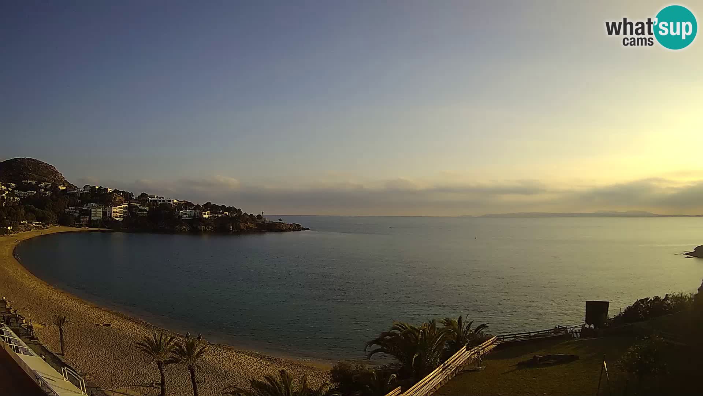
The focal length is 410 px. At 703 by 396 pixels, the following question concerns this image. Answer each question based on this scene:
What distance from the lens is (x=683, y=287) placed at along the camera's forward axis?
59719 millimetres

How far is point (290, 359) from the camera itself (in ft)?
95.3

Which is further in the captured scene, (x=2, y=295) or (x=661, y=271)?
(x=661, y=271)

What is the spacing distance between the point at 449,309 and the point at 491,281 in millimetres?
20420

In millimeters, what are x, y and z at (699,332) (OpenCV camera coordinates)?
(13175, 5061, 15641)

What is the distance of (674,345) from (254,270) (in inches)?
2471

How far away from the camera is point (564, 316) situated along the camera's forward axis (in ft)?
137

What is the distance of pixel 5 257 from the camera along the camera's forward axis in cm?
7281

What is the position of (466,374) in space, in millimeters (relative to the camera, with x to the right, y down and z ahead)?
(4494, 6866, 16141)

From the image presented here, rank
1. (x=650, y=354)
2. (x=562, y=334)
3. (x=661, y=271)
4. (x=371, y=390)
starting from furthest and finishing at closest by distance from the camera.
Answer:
(x=661, y=271), (x=562, y=334), (x=371, y=390), (x=650, y=354)

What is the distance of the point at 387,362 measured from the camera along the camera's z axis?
94.3ft

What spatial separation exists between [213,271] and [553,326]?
51787 mm

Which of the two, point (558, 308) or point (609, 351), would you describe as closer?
point (609, 351)

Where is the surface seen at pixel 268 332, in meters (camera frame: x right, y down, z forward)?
(-7.09, 11.48, 35.38)

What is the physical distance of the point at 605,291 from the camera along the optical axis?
185 ft

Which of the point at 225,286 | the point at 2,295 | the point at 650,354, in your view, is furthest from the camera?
the point at 225,286

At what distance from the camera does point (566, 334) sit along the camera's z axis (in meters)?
21.6

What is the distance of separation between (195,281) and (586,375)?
5486cm

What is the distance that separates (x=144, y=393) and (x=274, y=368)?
792 cm

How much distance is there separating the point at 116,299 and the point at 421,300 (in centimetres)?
3515

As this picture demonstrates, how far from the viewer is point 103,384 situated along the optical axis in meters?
21.4

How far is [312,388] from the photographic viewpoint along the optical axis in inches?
810

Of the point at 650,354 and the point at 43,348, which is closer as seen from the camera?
the point at 650,354
